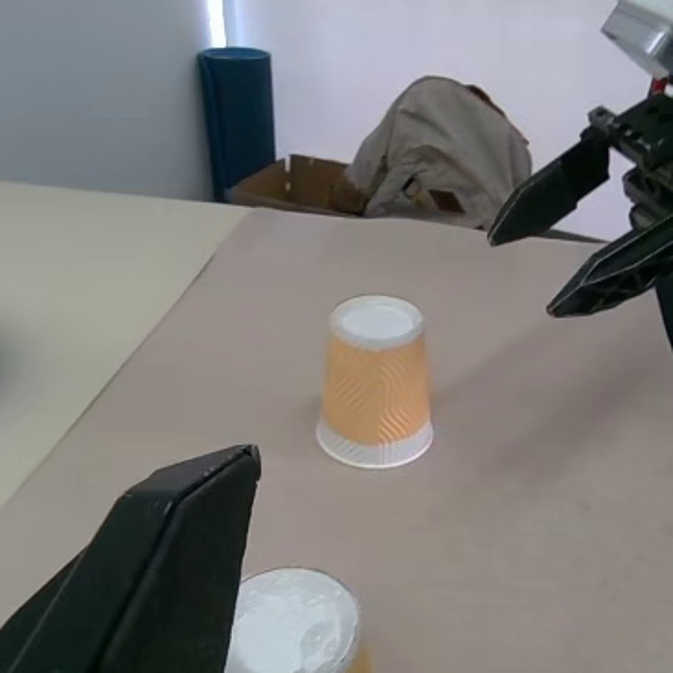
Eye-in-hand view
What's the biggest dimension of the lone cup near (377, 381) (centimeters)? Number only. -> 10.0
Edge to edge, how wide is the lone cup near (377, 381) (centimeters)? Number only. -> 6.1
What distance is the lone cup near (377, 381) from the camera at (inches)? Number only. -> 15.9
